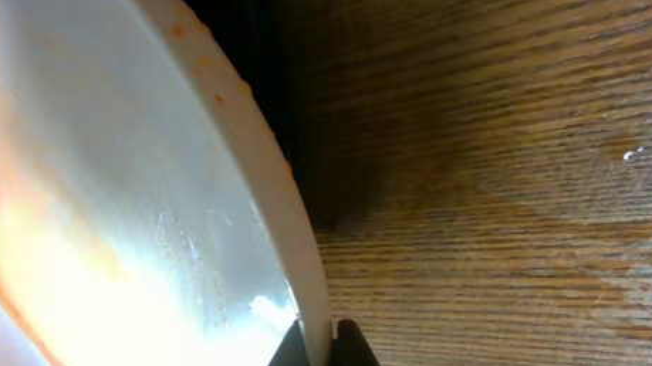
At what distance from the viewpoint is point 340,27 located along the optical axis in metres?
0.098

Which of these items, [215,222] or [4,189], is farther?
[4,189]

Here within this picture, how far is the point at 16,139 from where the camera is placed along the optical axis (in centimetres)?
13.5

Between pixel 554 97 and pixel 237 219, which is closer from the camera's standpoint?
pixel 554 97

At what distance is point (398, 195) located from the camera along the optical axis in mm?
107

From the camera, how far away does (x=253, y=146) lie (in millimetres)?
77

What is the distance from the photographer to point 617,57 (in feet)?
0.262

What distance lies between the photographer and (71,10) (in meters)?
0.106

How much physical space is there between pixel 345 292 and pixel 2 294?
13.5 cm

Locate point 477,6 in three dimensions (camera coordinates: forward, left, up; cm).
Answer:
(8.6, -2.9, 3.3)

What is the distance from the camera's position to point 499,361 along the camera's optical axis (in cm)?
11.4

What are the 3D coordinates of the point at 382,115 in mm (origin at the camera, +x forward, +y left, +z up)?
(102, -13, 15)

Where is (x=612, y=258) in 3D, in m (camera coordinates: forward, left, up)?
(0.093, -0.058, -0.015)

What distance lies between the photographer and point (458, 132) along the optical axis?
0.096m

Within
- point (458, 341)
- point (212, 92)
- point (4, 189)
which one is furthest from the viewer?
point (4, 189)

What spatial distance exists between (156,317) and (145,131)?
0.190ft

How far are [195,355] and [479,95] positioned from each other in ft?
0.345

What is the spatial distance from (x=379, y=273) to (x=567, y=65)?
0.210ft

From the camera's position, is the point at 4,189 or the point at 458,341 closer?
the point at 458,341

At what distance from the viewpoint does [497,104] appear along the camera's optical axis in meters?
0.091

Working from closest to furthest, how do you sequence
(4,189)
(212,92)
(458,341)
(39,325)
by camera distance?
(212,92)
(458,341)
(4,189)
(39,325)
